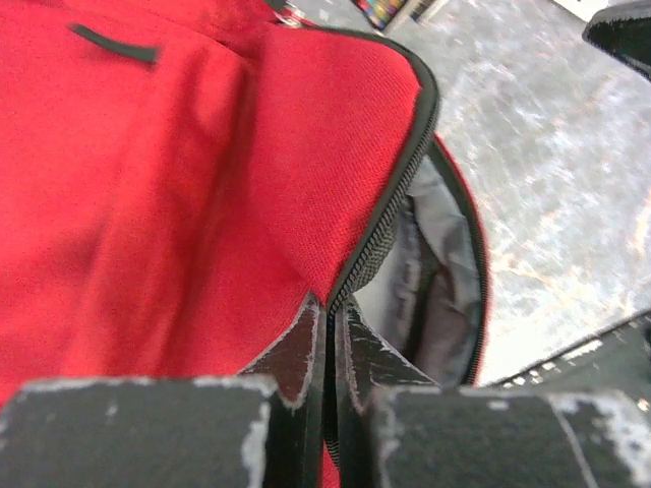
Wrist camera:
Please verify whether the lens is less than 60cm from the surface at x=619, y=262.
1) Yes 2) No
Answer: 1
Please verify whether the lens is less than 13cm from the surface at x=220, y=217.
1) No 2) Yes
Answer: 1
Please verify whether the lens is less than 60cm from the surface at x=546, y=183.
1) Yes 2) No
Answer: 1
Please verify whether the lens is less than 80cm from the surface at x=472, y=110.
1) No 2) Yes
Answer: 2
